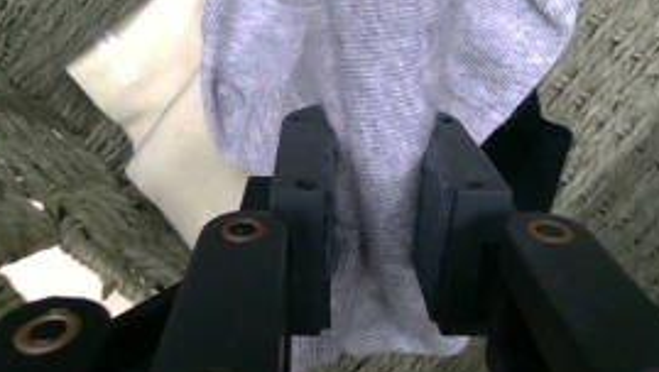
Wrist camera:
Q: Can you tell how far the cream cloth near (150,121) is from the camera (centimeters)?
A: That's 18.9 centimeters.
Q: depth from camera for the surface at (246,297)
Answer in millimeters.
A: The camera is 63 millimeters from the surface at (246,297).
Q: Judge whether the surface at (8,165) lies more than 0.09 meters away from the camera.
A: yep
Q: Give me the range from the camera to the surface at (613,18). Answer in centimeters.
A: About 19.1 centimeters from the camera.
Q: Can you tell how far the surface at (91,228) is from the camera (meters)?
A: Approximately 0.154 meters.
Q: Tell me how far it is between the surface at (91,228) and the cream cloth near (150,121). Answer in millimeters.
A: 50 millimeters or so.
